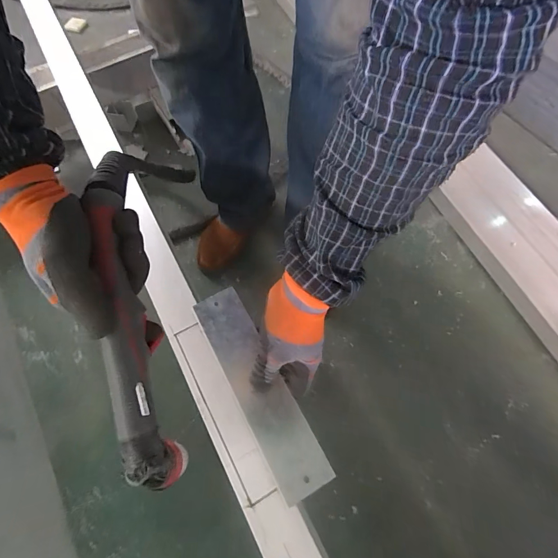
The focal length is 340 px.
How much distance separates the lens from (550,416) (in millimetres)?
686

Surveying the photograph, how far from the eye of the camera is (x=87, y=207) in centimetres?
30.2

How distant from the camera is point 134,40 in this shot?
0.854 m

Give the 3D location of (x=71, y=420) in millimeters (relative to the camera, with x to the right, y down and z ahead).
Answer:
(-403, 273, 666)

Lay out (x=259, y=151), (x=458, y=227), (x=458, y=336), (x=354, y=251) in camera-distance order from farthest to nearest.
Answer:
(x=458, y=227), (x=458, y=336), (x=259, y=151), (x=354, y=251)

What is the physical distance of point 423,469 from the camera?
0.665m

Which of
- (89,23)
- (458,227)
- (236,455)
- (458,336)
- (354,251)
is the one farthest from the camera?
(89,23)

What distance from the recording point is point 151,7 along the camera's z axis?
413 millimetres

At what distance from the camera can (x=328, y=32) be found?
16.00 inches

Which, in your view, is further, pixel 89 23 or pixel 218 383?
pixel 89 23

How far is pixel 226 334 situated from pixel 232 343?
0.014 metres

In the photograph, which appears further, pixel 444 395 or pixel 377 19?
pixel 444 395

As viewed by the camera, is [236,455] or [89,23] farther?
[89,23]

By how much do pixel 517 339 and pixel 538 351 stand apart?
0.143 feet

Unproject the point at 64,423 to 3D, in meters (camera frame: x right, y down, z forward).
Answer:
(-0.411, 0.277, 0.658)

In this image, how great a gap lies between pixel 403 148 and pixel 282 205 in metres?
0.676

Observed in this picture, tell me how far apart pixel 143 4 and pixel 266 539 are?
628 mm

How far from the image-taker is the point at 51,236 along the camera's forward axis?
24.8cm

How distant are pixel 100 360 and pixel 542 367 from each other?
0.939 meters

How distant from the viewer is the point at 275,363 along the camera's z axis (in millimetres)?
371

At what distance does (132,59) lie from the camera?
871 millimetres

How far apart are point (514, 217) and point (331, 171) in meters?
0.724

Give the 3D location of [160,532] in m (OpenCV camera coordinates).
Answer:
(-0.207, 0.443, 0.607)
